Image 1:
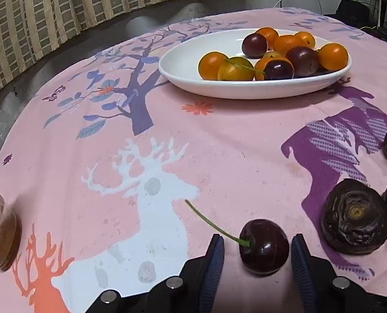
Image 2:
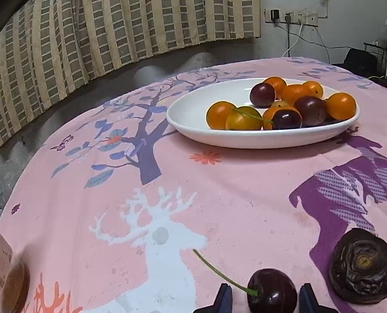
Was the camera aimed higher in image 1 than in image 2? no
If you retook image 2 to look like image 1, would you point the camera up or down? down
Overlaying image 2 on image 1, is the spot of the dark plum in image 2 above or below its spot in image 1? below
